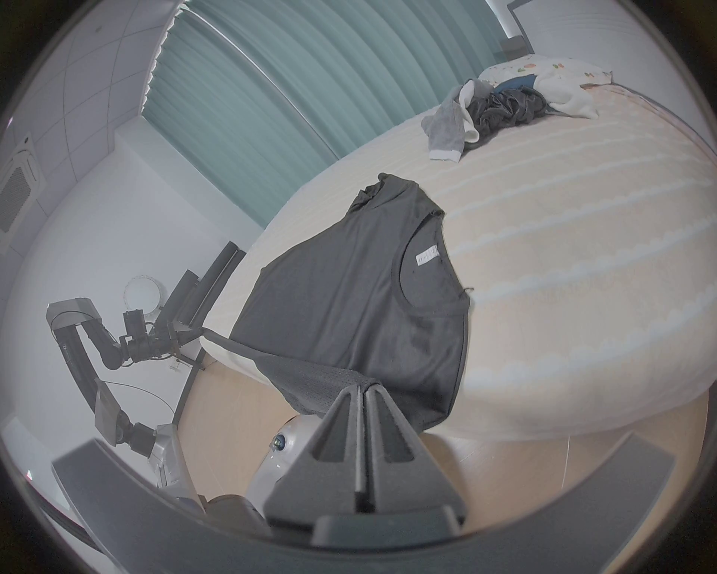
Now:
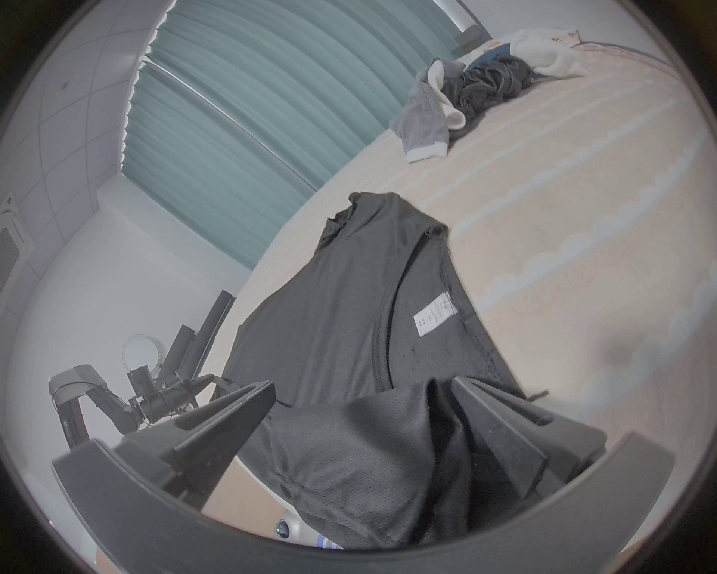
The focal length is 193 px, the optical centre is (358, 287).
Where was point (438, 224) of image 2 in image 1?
[439, 209]
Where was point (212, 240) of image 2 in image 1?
[226, 192]
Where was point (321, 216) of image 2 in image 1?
[347, 186]
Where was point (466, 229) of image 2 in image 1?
[454, 217]
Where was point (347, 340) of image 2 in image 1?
[373, 268]
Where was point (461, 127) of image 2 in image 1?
[474, 141]
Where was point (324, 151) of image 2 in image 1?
[352, 122]
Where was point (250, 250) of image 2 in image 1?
[262, 206]
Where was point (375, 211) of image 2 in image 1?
[399, 192]
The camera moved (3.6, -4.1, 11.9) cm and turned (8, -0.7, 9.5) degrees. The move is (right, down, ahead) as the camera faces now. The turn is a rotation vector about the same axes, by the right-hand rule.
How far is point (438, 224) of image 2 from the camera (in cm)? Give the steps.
Match in image 1: (439, 209)
Lens distortion: too large to triangulate
Estimated depth ≈ 16.9 cm
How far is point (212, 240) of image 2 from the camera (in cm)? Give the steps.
Match in image 1: (226, 192)
Lens distortion: too large to triangulate
Estimated depth ≈ 216.6 cm
